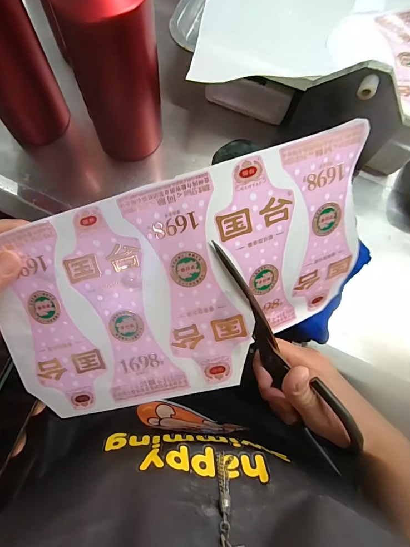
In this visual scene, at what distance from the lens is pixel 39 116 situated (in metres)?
0.374

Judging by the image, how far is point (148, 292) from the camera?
230 millimetres

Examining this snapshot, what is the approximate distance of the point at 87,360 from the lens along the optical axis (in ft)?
0.795

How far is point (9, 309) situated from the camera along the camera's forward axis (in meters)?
0.234

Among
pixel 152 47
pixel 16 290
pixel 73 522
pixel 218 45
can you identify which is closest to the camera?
pixel 73 522

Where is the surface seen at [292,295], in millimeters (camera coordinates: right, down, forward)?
(73, 20, 279)

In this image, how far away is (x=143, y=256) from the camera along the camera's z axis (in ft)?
0.734

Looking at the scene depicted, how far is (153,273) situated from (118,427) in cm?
15.7

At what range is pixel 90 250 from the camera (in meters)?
0.221

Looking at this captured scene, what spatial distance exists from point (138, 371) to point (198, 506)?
0.098m

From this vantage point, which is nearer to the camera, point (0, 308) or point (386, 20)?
point (0, 308)

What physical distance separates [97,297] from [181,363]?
0.082 meters

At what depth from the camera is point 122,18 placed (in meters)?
0.251

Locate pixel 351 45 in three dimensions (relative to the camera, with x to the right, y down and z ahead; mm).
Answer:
(174, -276, 411)

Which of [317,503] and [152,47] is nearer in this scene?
[317,503]

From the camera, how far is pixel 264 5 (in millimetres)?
431

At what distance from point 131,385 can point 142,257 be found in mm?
106

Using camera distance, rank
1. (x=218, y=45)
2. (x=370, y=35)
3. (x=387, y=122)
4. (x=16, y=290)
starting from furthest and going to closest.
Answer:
(x=370, y=35)
(x=218, y=45)
(x=387, y=122)
(x=16, y=290)

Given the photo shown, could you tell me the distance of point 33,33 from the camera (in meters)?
0.321

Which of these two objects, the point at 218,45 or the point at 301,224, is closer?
the point at 301,224

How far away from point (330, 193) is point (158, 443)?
23.2cm

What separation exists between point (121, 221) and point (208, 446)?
18.3 cm

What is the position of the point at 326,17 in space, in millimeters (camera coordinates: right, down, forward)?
(154, -330, 435)
